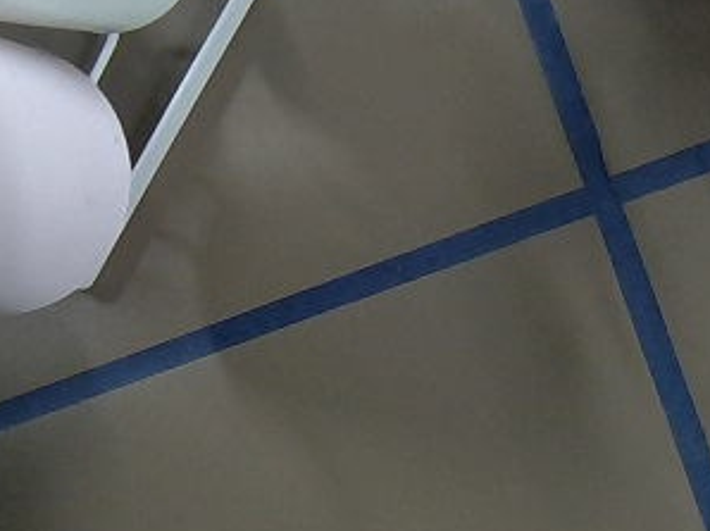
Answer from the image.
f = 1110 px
Operator: What distance is pixel x=553, y=179 from the camera at?
Robot: About 37.1cm
Operator: Say the depth of pixel x=170, y=203.
Robot: About 40.2cm
Operator: what's the real distance pixel x=553, y=179 to pixel x=117, y=13
Robot: About 15.0cm
Operator: Please report the distance between the lens and pixel x=344, y=48.
Robot: About 39.0cm
Operator: If you measured straight from pixel x=344, y=48 to pixel x=120, y=17 with a ruler, what would you get?
Robot: About 10.1cm
